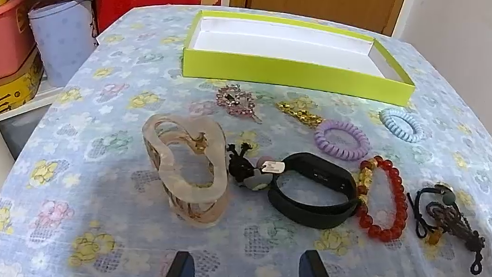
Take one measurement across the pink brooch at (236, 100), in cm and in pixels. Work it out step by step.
Actual size ≈ 4.0 cm
Edge pixels: (216, 96), (255, 104)
Size in the image = √((255 − 216)² + (104 − 96)²) = 40 px
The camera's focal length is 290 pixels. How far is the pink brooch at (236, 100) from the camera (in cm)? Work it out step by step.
Depth = focal length × actual size ÷ size in the image = 290 × 4.0 ÷ 40 = 29.0 cm
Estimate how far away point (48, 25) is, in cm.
56.5
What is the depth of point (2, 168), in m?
0.63
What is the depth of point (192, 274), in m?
0.11
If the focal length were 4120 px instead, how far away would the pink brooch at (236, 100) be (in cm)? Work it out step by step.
Depth = focal length × actual size ÷ size in the image = 4120 × 4.0 ÷ 40 = 412.0 cm
